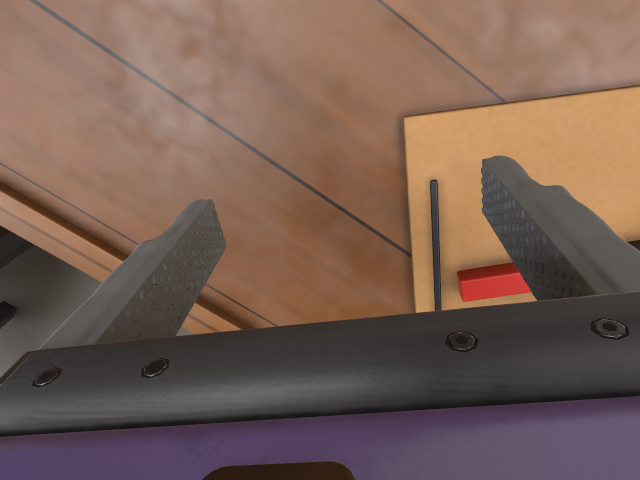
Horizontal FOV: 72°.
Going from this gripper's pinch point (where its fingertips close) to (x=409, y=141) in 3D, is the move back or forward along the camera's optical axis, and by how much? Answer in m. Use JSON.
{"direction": "forward", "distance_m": 0.146}

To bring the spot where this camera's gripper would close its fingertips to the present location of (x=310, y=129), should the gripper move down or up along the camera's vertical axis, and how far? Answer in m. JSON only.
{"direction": "up", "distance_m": 0.071}

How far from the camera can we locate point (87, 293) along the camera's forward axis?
4.759 ft

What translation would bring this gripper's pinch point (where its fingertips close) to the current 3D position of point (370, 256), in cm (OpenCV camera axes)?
(3.4, 2.9, 20.3)

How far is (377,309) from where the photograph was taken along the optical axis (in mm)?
413

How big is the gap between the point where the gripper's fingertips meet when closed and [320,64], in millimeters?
175

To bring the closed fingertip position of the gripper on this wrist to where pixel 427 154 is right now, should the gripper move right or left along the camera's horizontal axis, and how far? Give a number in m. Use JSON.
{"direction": "right", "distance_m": 0.071}

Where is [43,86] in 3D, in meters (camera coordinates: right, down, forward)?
(-0.216, -0.120, 0.343)

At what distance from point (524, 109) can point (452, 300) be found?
6.66 inches

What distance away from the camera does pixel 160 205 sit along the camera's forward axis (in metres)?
0.382

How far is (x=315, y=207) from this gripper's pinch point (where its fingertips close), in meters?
0.187

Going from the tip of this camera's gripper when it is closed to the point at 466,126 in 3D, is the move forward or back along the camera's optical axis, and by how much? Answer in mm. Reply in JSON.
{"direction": "forward", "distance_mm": 138}

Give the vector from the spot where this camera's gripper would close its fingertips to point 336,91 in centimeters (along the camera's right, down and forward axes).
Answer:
(0.2, -9.6, 14.2)

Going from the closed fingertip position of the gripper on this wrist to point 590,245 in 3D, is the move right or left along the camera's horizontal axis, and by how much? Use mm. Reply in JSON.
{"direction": "right", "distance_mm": 52}

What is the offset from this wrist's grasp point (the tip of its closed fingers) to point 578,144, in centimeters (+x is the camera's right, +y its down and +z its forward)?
(17.9, -5.6, 13.7)

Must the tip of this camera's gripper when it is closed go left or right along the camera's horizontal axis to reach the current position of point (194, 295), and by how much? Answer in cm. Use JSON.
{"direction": "left", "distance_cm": 5.6}

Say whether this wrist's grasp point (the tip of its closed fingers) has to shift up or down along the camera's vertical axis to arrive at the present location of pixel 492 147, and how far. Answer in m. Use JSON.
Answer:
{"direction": "up", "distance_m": 0.055}

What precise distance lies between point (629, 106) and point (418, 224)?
0.547ft

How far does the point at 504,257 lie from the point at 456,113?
0.427 ft

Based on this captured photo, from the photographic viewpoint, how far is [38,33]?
0.325m
